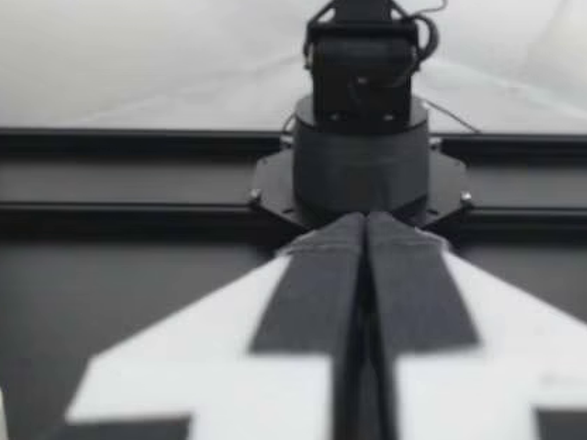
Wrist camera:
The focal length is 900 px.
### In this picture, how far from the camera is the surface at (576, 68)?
847 mm.

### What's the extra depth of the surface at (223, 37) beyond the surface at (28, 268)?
165 mm.

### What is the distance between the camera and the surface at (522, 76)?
859 mm.

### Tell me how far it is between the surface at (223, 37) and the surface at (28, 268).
290 mm.

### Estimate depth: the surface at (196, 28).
828 mm.

